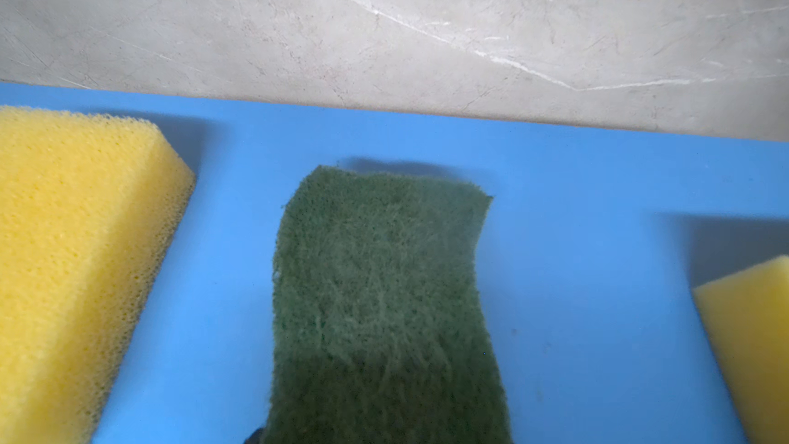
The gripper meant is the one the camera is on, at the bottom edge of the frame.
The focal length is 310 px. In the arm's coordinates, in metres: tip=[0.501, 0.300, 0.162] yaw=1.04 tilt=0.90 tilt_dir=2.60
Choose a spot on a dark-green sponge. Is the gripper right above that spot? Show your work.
Dark-green sponge: pixel (382, 301)
Spot straight below the gripper: (375, 443)
Error right in the image ≈ 0.002 m
Error up in the image ≈ 0.036 m
Image right, in the arm's axes = (cos(yaw), sin(yaw)) = (cos(1.04), sin(1.04)) = (0.506, 0.862)
Image up, in the arm's axes = (-sin(yaw), cos(yaw)) = (-0.862, 0.506)
Move = error right × image right + error up × image up = 0.002 × (0.506, 0.862) + 0.036 × (-0.862, 0.506) = (-0.030, 0.020) m
New position = tip + move = (0.501, 0.300) + (-0.030, 0.020) = (0.471, 0.320) m
Distance to move = √((-0.030)² + 0.020²) = 0.036 m
Lined up (within 0.02 m)? 0.036 ≥ 0.02, so no
